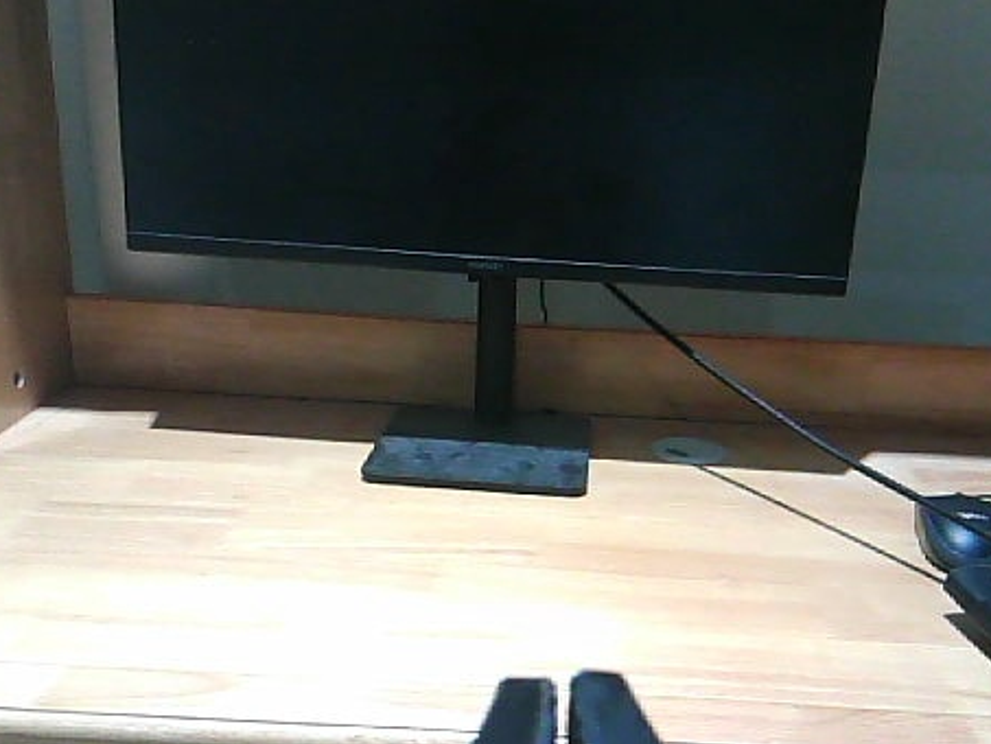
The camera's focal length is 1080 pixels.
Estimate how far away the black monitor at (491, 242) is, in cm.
78.8
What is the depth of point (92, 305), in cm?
95.5
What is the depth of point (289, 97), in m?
0.767
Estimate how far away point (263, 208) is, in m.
0.797
